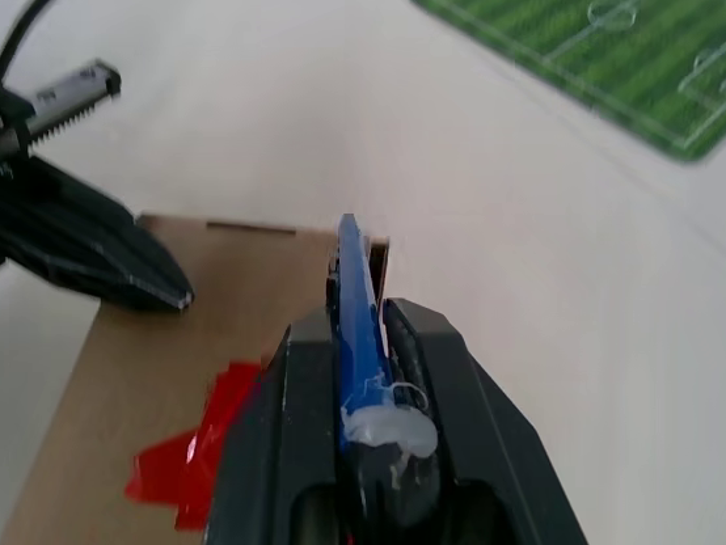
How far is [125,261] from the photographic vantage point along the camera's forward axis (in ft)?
0.495

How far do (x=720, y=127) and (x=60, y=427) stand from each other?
38.1 cm

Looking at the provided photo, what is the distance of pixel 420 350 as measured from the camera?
7.5 centimetres

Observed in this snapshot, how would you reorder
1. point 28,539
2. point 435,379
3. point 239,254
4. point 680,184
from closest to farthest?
1. point 435,379
2. point 28,539
3. point 239,254
4. point 680,184

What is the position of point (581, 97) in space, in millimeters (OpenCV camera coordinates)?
(139, -112, 336)

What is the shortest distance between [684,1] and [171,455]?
0.473 metres

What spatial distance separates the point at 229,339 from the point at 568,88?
28.6cm

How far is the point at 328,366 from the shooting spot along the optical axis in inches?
2.74

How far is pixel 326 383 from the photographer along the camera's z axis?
0.067 m

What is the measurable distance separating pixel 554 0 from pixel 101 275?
39.1cm

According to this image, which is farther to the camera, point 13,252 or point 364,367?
point 13,252

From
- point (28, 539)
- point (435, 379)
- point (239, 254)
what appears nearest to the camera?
point (435, 379)

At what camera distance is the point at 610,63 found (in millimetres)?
357

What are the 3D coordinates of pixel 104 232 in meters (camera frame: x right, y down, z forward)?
(-0.078, -0.012, 0.152)

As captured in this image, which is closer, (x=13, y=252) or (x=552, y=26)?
(x=13, y=252)

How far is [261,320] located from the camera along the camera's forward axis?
166 mm

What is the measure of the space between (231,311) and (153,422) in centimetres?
4.1

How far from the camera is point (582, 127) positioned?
1.051ft

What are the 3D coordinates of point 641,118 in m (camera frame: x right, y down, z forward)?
(0.172, -0.096, 0.327)

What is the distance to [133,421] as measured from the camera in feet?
0.482

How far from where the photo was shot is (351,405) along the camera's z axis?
6.5cm
